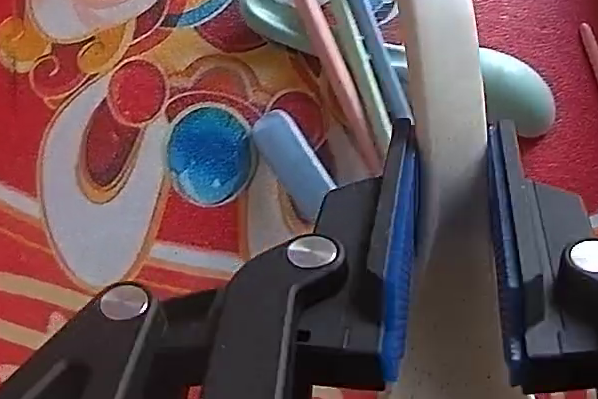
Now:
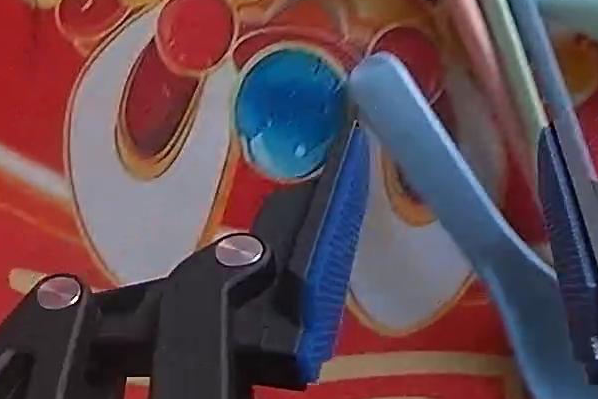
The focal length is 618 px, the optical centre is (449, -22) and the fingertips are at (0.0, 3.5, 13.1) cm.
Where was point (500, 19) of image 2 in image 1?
[367, 87]
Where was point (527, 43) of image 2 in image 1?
[389, 105]
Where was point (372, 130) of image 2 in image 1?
[272, 170]
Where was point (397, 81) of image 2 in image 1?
[289, 133]
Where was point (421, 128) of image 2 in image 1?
[309, 169]
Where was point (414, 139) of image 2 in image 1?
[304, 178]
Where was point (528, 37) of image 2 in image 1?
[390, 100]
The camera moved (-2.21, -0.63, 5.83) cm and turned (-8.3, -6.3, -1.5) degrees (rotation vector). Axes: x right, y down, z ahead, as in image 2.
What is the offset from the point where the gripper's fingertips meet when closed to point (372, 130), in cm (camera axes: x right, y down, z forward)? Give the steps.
In image 1: (272, 170)
Lens distortion: too large to triangulate
Estimated depth ≈ 16.8 cm
Right of the camera = (x - centre x) · depth / focal length = (372 - 449) · 16.8 / 618 = -2.1 cm
Down from the camera = (y - centre y) · depth / focal length = (130 - (-22)) · 16.8 / 618 = 4.1 cm
Offset = (right, down, depth) - fingertips = (-2.1, 4.1, 16.8) - (0.0, 3.5, 13.1) = (-2.1, 0.6, 3.7) cm
Between the fingers? no
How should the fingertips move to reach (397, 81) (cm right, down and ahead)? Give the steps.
In image 1: (289, 133)
Lens distortion: too large to triangulate
Estimated depth ≈ 16.7 cm
Right of the camera = (x - centre x) · depth / focal length = (397 - 449) · 16.7 / 618 = -1.4 cm
Down from the camera = (y - centre y) · depth / focal length = (81 - (-22)) · 16.7 / 618 = 2.8 cm
Offset = (right, down, depth) - fingertips = (-1.4, 2.8, 16.7) - (0.0, 3.5, 13.1) = (-1.4, -0.7, 3.6) cm
Between the fingers? no
